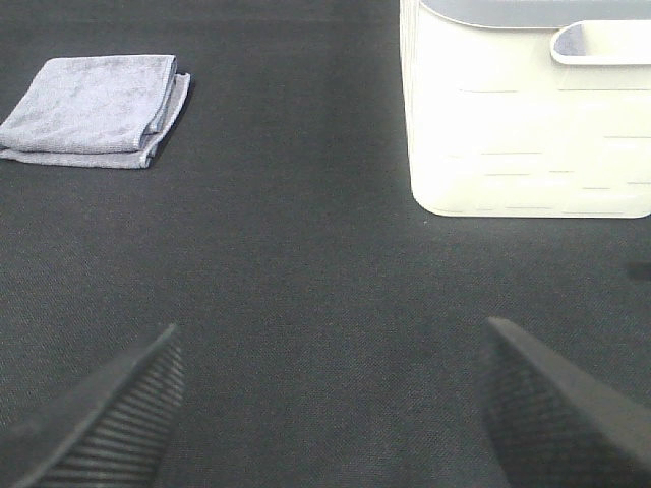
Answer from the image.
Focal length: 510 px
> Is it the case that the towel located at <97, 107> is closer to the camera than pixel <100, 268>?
No
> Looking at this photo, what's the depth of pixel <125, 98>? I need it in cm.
About 56.3 cm.
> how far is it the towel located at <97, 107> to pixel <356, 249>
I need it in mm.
It comes to 331 mm.
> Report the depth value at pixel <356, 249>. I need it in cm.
I'd estimate 44.2 cm.
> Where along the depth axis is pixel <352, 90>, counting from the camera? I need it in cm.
The camera is 58.3 cm from pixel <352, 90>.
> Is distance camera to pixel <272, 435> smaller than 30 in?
Yes
